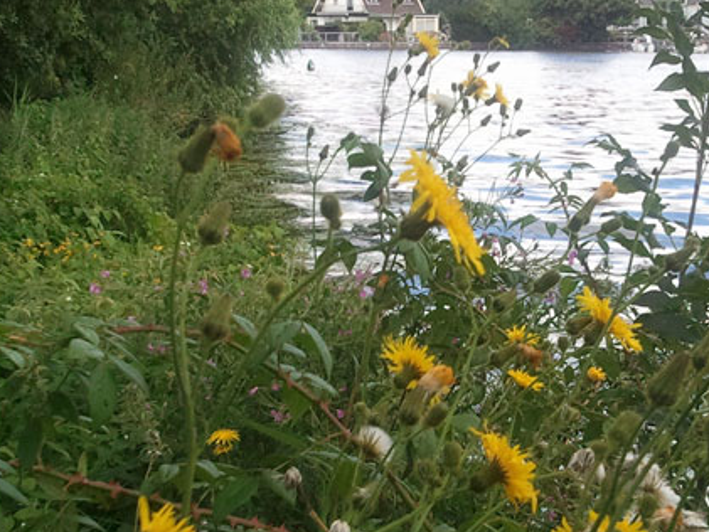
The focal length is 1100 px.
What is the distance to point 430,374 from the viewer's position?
0.96m

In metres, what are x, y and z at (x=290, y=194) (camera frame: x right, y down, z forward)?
(-0.30, -0.33, 5.12)

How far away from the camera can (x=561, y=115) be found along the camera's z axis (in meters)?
6.24

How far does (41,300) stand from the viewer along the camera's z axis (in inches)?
94.5

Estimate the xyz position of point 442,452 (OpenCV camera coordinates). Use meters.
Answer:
(0.08, 0.18, 1.04)

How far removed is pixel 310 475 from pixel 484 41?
4.94 ft

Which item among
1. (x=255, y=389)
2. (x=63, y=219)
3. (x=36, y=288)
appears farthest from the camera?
(x=63, y=219)

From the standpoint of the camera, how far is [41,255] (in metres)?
3.34

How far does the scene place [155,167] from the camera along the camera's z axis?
183 inches

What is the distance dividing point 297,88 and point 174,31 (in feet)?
16.1

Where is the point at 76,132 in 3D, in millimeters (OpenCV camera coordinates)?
(-1081, -518, 4303)

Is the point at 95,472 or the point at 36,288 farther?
the point at 36,288

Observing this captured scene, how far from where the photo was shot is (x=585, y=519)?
92cm

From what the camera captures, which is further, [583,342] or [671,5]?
[671,5]

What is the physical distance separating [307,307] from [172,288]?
1.15 metres

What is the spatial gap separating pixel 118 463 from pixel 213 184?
3109mm

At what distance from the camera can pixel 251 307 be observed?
2199 mm

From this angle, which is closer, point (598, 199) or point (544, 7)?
point (598, 199)

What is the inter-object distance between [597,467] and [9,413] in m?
0.67

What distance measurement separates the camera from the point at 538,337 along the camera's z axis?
5.43 feet

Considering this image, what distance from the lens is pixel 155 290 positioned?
232 cm

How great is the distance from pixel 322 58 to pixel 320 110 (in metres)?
2.12

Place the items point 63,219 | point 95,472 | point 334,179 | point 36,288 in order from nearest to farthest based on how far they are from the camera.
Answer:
1. point 95,472
2. point 36,288
3. point 63,219
4. point 334,179
